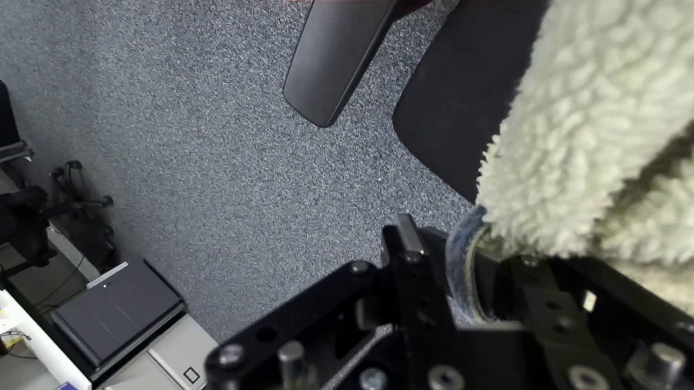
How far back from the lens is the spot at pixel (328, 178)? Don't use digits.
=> One hundred forty-six centimetres.
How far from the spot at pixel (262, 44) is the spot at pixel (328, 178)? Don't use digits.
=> Fifty-five centimetres.
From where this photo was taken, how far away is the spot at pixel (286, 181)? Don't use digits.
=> One hundred sixty centimetres.
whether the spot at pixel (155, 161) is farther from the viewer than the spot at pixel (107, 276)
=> Nope.
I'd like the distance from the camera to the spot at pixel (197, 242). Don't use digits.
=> Two hundred twenty-three centimetres.
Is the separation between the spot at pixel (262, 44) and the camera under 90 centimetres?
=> Nope.
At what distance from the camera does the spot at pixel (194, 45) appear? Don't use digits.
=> One hundred fifty-one centimetres.
